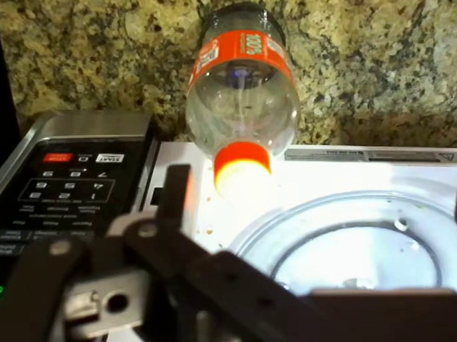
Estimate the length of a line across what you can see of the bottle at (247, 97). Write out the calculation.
Actual size ≈ 6.8 cm
Endpoints: (186, 112), (294, 87)
Size in the image = √((294 - 186)² + (112 - 87)²) = 111 px
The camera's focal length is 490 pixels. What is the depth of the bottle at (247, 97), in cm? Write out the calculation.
Depth = focal length · actual size / size in the image = 490 · 6.8 / 111 = 30.0 cm
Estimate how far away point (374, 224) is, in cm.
46.3
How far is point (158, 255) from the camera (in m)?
0.105
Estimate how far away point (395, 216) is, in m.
0.456
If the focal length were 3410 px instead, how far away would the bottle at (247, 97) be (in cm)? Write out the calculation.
Depth = focal length · actual size / size in the image = 3410 · 6.8 / 111 = 208.9 cm
